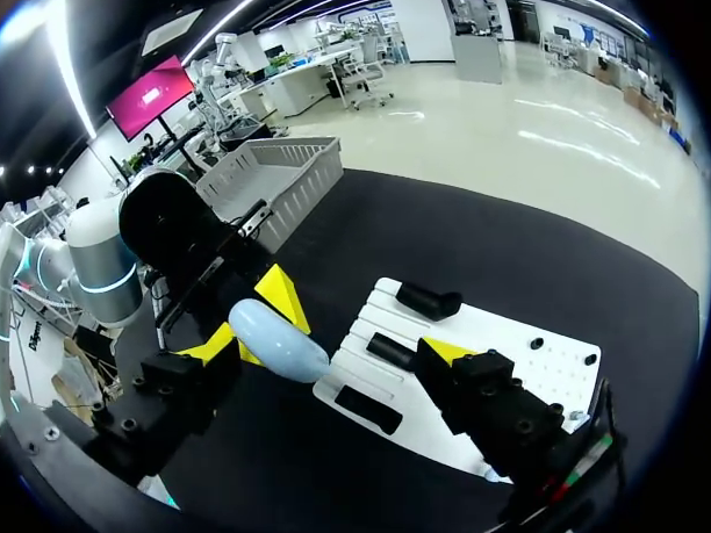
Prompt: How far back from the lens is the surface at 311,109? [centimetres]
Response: Roughly 308.8cm.

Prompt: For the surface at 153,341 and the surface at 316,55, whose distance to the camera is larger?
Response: The surface at 316,55 is deeper.

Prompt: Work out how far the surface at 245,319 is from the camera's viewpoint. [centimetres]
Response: About 10.2cm.

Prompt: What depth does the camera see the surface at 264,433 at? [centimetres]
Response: It's about 21.6cm away.

